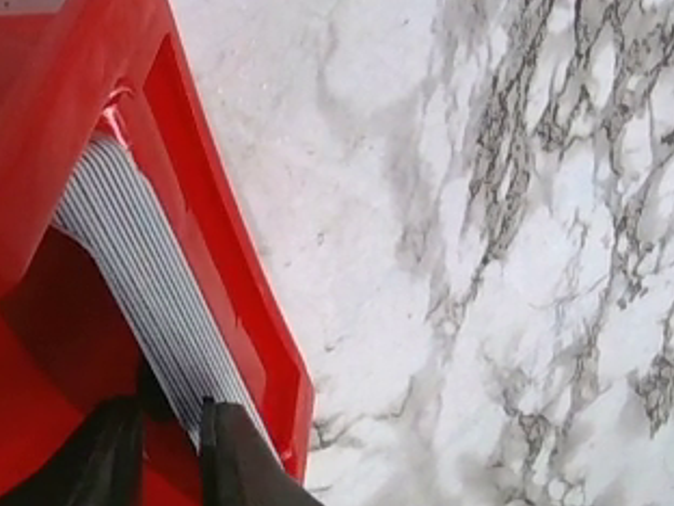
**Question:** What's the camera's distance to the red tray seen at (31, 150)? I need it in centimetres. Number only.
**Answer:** 8.5

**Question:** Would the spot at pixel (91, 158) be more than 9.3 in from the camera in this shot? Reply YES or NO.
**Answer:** NO

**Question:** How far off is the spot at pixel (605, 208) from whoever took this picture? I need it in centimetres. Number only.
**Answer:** 29.2

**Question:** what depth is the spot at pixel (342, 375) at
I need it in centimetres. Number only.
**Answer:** 26.2

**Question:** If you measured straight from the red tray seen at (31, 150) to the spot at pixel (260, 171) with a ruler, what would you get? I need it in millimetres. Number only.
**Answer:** 116

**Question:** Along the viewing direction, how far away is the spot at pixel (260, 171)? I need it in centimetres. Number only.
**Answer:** 20.0

